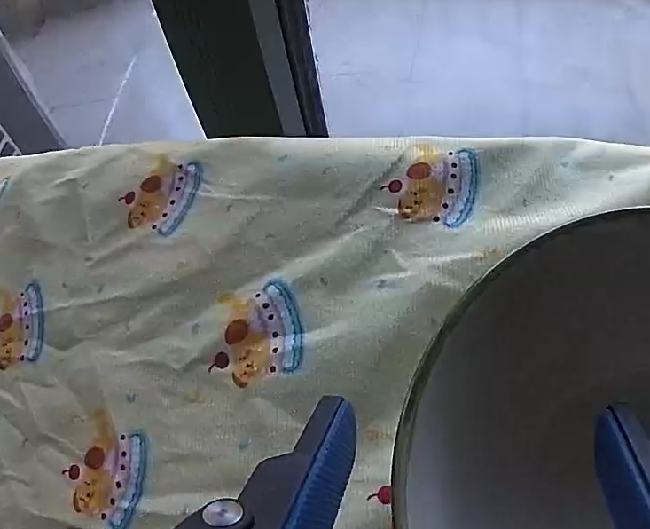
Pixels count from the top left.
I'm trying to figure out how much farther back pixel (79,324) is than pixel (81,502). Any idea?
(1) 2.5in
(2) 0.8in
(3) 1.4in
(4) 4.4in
(3)
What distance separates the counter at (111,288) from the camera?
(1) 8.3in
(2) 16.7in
(1)
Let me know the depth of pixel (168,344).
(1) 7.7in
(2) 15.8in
(1)
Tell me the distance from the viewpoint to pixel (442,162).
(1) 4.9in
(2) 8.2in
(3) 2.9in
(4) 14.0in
(2)
